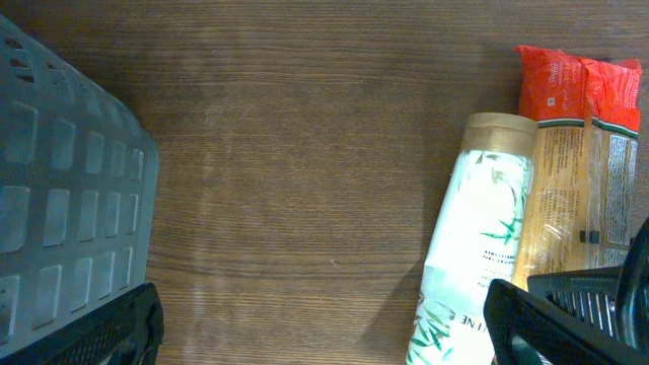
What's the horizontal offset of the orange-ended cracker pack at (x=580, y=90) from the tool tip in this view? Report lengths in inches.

7.1 inches to the right

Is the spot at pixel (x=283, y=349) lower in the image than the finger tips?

Yes

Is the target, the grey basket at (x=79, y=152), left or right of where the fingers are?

Left

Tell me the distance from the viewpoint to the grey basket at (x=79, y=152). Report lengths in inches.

About 6.7 inches

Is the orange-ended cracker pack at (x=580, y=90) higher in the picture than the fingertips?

Yes

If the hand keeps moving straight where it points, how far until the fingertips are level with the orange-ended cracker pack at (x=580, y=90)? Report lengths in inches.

About 6.5 inches

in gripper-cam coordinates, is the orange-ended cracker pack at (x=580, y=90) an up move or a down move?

Up

